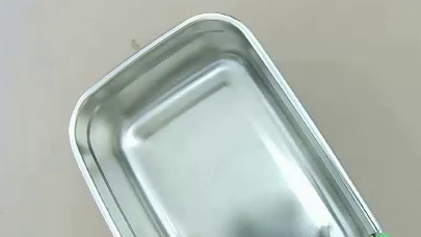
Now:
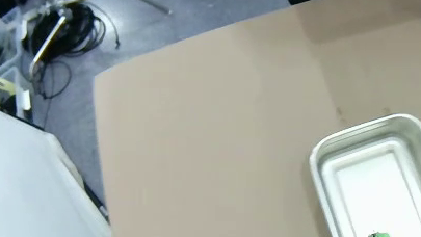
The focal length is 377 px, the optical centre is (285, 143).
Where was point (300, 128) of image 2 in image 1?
[88, 88]
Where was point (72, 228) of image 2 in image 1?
out of view
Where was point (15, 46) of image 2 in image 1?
out of view
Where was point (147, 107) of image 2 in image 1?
out of view
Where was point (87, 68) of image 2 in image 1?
out of view
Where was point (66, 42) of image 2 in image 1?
out of view
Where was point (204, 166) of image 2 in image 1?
out of view
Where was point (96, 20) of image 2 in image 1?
out of view
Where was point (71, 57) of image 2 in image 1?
out of view
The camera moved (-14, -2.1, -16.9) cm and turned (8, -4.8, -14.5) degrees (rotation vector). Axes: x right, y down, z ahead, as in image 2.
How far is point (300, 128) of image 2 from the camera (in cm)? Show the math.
Same point in image 1: (88, 88)
Lens distortion: too large to triangulate
Depth ≈ 45.3 cm
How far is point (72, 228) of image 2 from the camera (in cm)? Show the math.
Same point in image 1: out of view, so can't triangulate
Depth ≈ 111.2 cm
